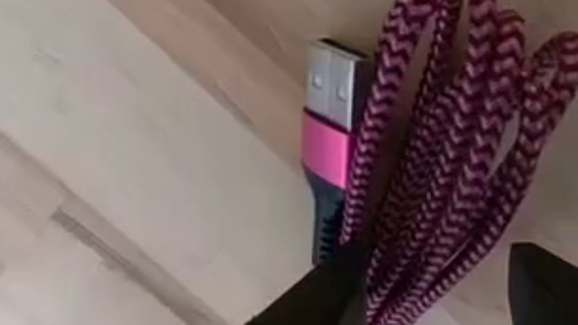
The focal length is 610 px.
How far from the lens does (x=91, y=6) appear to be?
117 millimetres

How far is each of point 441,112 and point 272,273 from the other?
56mm

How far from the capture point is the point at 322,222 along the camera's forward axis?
11.4cm

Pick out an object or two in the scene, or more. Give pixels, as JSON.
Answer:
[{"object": "pink cable", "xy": [439, 127]}]

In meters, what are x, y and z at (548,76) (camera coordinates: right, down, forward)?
(0.039, -0.013, 0.087)

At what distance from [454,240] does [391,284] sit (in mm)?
15

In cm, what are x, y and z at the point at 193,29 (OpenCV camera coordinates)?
(-1.6, -2.3, 11.2)

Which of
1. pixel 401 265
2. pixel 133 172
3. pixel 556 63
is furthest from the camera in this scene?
pixel 133 172

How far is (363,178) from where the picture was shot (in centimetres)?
10.3

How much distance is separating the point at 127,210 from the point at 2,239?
0.038 metres

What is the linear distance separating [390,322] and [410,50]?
0.174ft

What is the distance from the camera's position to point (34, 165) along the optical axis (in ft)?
0.460

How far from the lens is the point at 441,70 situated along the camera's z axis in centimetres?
9.5

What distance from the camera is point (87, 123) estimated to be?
13.0 cm

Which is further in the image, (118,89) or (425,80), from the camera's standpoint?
(118,89)

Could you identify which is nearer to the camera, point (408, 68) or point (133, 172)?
point (408, 68)

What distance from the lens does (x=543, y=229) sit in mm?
106

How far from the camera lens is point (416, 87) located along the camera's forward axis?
10.0 cm
